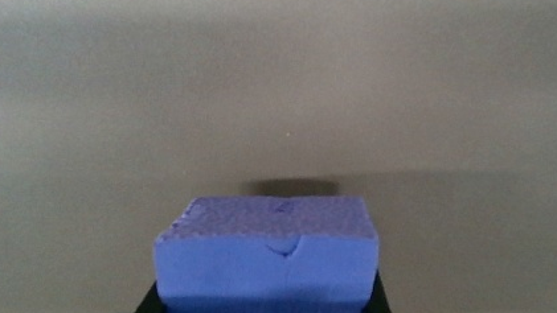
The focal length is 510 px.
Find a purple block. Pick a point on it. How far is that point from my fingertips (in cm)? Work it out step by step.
Where the fingertips would meet: pixel (270, 306), depth ≈ 16.4 cm
Purple block: pixel (265, 278), depth ≈ 12.9 cm
Forward = object depth - fingertip depth = 12.9 - 16.4 = -3.5 cm
Right of the fingertips ≈ 0.1 cm
Down from the fingertips ≈ -2.1 cm
Straight-line distance = √(forward² + right² + down²) = √((-3.5)² + 0.1² + (-2.1)²) = 4.1 cm
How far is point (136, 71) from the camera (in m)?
0.192
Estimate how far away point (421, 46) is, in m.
0.183
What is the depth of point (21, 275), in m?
0.220
